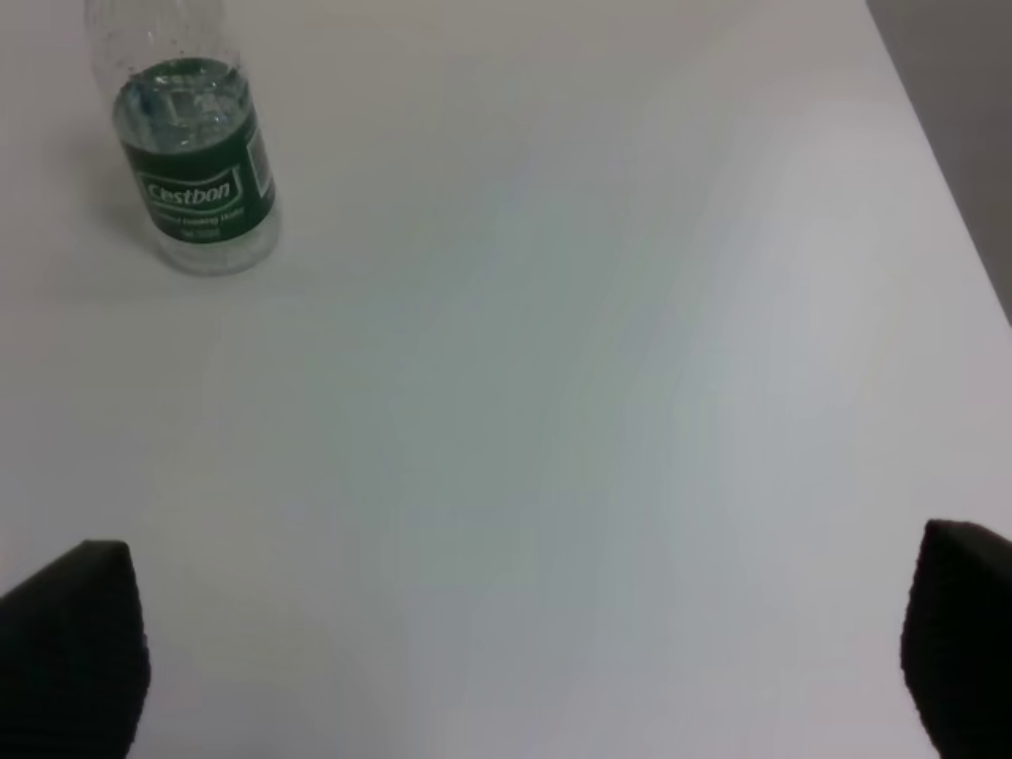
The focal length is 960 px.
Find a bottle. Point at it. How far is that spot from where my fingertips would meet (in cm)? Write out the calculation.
Where the fingertips would meet: at (529, 619), depth ≈ 12.0 cm
Bottle: at (174, 86), depth ≈ 36.4 cm
Forward = object depth − fingertip depth = 36.4 − 12.0 = 24.4 cm
Right of the fingertips ≈ -12.8 cm
Down from the fingertips ≈ -14.0 cm
Straight-line distance = √(forward² + right² + down²) = √(24.4² + (-12.8)² + (-14.0)²) = 30.9 cm
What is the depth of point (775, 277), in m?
0.48
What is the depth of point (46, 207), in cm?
44.8
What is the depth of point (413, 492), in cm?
38.1
